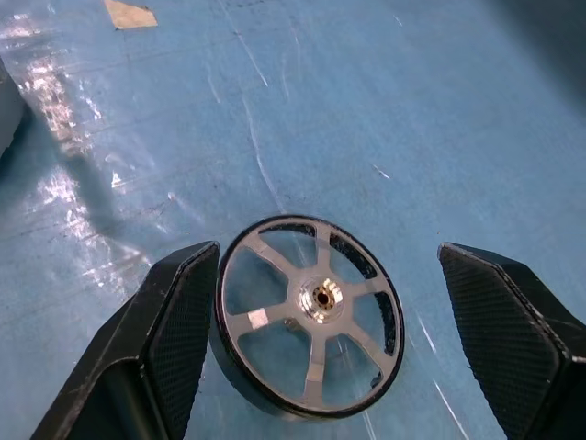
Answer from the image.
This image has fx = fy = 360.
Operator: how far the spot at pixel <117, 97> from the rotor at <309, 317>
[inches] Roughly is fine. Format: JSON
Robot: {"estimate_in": 6}
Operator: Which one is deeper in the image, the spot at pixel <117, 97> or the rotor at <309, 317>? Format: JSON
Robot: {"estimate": "spot at pixel <117, 97>"}
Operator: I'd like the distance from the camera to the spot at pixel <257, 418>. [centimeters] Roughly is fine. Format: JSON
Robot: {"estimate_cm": 14}
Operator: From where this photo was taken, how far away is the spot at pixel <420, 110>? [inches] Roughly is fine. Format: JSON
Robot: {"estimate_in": 10}
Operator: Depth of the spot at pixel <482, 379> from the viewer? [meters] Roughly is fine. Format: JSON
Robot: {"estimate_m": 0.08}
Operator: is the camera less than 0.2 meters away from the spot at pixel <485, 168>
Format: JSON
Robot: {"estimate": false}
